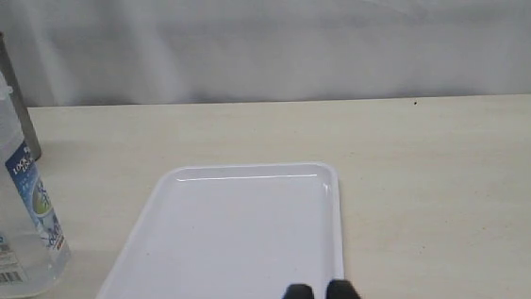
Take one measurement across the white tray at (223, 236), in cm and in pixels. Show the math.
Physical span ≈ 19.3 cm
Edges: (113, 268), (341, 260)
Span in pixels = √((341 − 113)² + (268 − 260)²) = 228 px
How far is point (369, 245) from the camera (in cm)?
41.7
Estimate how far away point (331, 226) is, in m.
0.43
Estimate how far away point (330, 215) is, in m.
0.45
